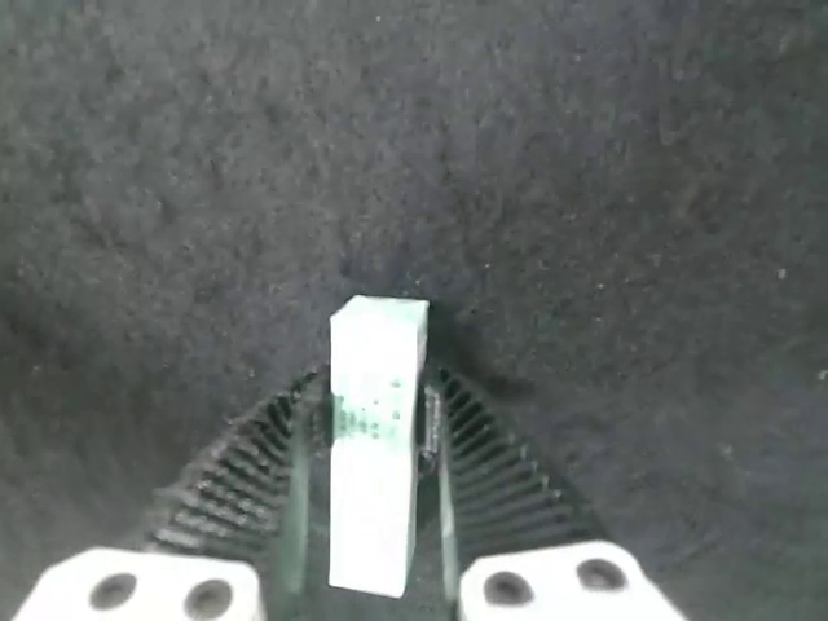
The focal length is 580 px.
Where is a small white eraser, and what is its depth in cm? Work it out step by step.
Position in the image: (375, 439)
Opposite edges: (332, 444), (415, 448)
Apparent size = √((415 − 332)² + (448 − 444)²) = 83 px
True size ≈ 1.8 cm
Depth = focal length × true size / apparent size = 580 × 1.8 / 83 = 12.6 cm
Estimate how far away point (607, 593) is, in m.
0.076
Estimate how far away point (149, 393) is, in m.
0.138
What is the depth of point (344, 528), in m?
0.132
